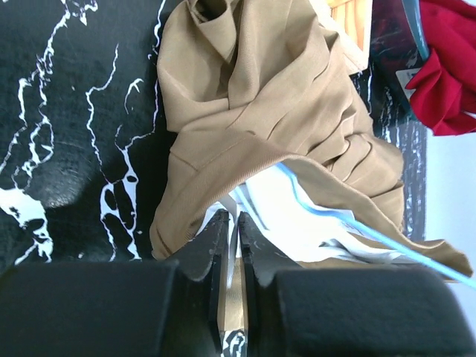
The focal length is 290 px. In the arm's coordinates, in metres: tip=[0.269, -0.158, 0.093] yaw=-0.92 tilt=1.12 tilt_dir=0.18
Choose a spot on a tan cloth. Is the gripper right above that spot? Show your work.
Tan cloth: at (260, 94)
Going straight down, the gripper lands at: (154, 212)
Gap right in the image ≈ 0.055 m
Gap up in the image ≈ 0.089 m
Image right, in the arm's axes = (cos(yaw), sin(yaw)) = (cos(-0.92), sin(-0.92)) = (0.606, -0.796)
Image up, in the arm's axes = (-sin(yaw), cos(yaw)) = (0.796, 0.606)
Move = gap right × image right + gap up × image up = 0.055 × (0.606, -0.796) + 0.089 × (0.796, 0.606) = (0.104, 0.010) m
New position = tip + move = (0.269, -0.158) + (0.104, 0.010) = (0.373, -0.148) m
Distance to move = √(0.104² + 0.010²) = 0.104 m
Lined up (within 0.02 m)? 0.104 ≥ 0.02, so no
